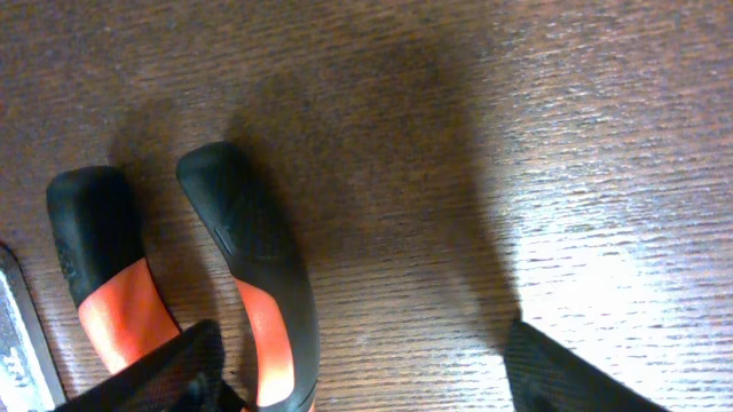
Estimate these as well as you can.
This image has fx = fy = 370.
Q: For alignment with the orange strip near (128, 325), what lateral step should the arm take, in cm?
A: left: 5.4 cm
